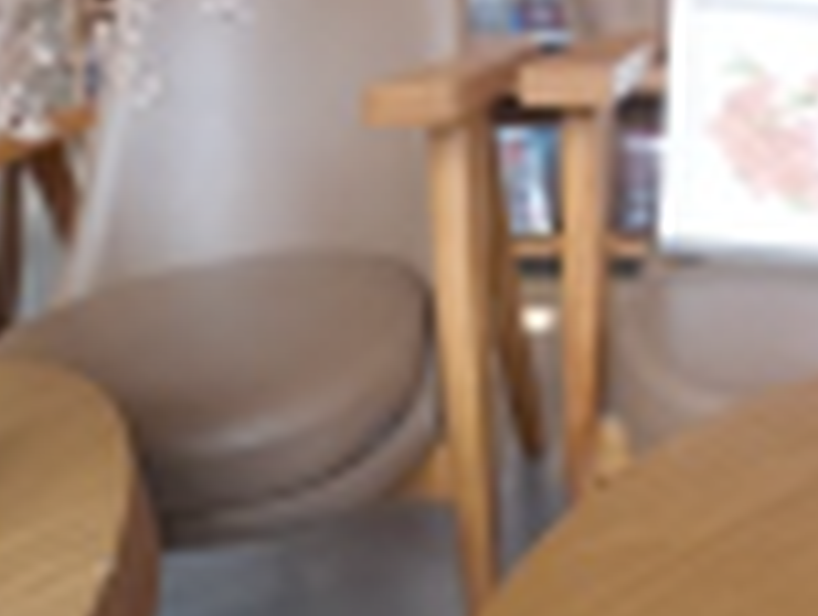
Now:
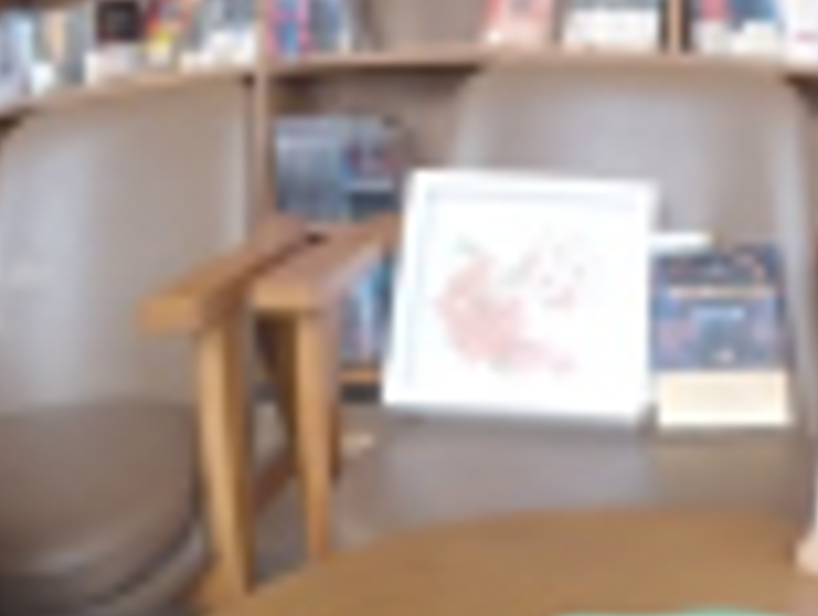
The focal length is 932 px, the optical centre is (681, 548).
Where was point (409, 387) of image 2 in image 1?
[686, 221]
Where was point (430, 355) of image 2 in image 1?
[709, 185]
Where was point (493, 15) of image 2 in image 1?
out of view
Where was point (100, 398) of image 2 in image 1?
[268, 251]
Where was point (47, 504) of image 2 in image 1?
[220, 368]
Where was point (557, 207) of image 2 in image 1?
out of view
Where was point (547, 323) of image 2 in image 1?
out of view
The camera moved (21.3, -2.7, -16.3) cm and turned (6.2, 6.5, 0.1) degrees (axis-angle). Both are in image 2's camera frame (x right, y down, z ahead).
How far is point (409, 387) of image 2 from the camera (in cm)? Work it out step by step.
Match in image 1: (686, 221)
Lens distortion: too large to triangulate
Depth ≈ 99.9 cm
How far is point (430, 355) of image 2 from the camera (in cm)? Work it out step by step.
Match in image 1: (709, 185)
Lens distortion: too large to triangulate
Depth ≈ 100.7 cm
